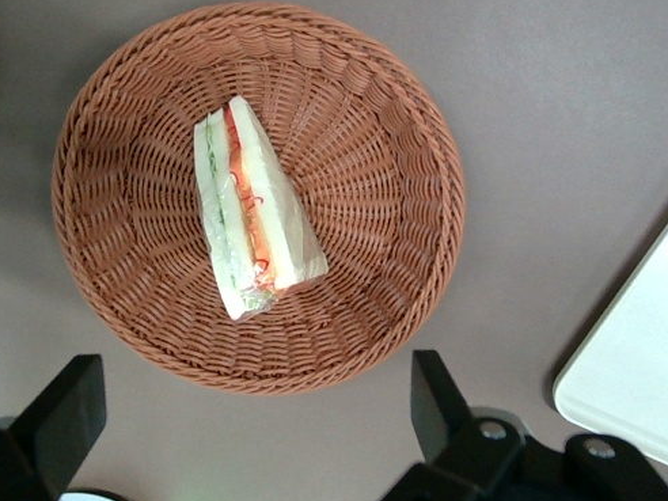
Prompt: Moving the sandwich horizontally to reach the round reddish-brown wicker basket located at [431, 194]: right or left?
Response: Right

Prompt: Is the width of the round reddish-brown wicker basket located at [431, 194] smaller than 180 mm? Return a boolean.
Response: False

